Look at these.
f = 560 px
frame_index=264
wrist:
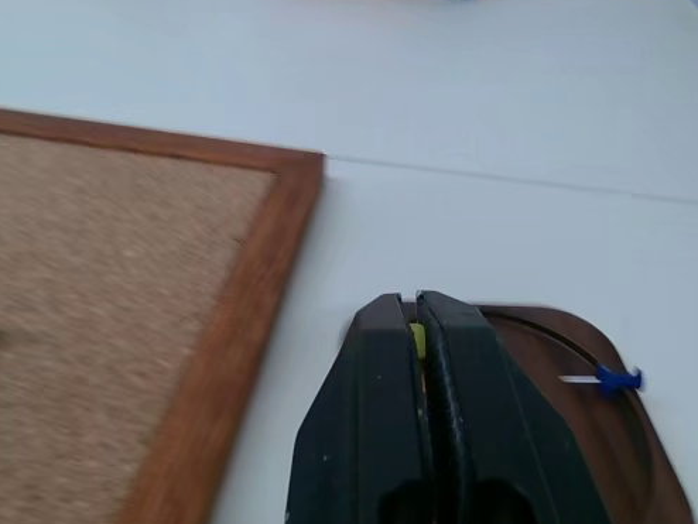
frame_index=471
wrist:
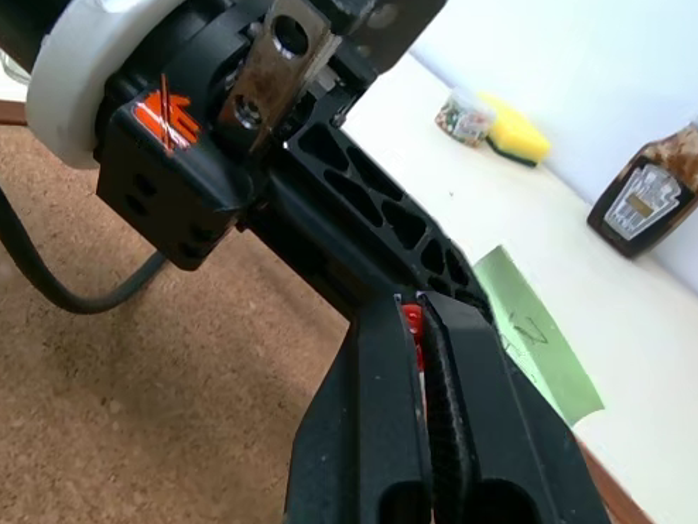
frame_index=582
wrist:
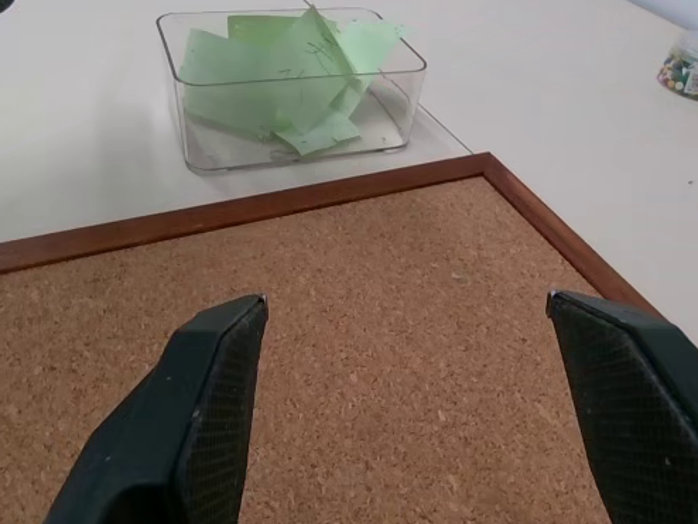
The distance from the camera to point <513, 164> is 36.1 cm.
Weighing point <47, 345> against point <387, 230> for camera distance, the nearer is point <47, 345>.
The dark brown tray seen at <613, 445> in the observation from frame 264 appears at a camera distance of 15.3 cm.
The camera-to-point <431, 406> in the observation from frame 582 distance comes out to 21.3 cm.
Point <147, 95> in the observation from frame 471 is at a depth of 10.7 cm.
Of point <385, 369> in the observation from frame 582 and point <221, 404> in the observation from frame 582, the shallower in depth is point <221, 404> in the observation from frame 582.
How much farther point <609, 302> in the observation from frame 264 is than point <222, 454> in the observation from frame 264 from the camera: 6.7 cm.
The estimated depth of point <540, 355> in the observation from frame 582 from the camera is 23.8 cm.
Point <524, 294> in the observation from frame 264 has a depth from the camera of 21.2 cm.
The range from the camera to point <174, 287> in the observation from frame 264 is 18.4 cm.
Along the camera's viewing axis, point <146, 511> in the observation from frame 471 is 15.8 cm out.
